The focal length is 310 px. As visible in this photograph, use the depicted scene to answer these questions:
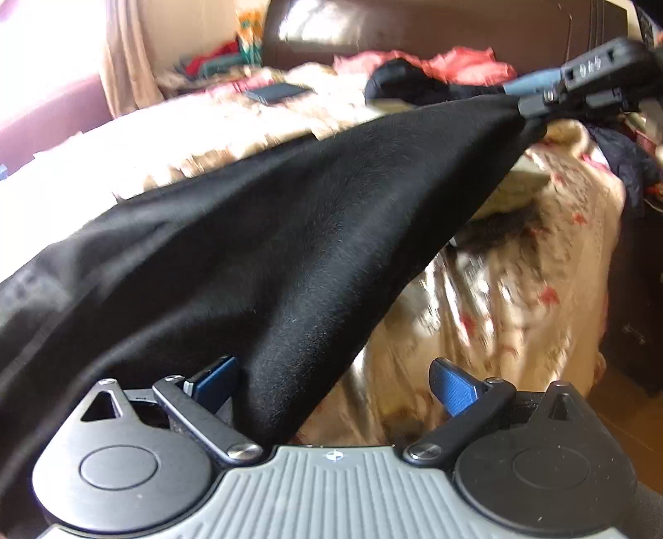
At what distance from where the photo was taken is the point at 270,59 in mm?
1200

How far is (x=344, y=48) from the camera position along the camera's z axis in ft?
3.155

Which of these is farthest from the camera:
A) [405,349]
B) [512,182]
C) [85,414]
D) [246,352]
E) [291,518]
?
[512,182]

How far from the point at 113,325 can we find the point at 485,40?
111.4 centimetres

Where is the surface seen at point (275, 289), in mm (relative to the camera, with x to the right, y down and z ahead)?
(-31, 1, 165)

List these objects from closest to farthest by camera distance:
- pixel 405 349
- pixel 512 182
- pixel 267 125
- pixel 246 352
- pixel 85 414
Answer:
pixel 85 414 < pixel 246 352 < pixel 405 349 < pixel 512 182 < pixel 267 125

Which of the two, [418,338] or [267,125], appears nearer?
[418,338]

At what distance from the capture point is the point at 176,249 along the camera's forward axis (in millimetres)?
181

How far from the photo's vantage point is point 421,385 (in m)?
0.175

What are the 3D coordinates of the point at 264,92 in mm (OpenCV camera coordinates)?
(-207, -588, 785)

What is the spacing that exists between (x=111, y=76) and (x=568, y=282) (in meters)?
2.186

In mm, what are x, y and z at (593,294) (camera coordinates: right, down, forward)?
(242, 6, 213)

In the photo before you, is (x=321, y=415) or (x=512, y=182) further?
(x=512, y=182)

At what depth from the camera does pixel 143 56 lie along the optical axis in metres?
1.223

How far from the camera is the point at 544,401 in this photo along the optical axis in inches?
2.84

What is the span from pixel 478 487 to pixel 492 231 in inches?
10.99

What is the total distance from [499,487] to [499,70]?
2.937ft

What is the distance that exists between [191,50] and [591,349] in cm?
244.8

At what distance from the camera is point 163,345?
0.493 feet

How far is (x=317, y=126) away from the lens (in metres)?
0.439

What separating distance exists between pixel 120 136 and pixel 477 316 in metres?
0.831

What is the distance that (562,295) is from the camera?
213 mm

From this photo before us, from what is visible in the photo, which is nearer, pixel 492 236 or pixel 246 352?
pixel 246 352
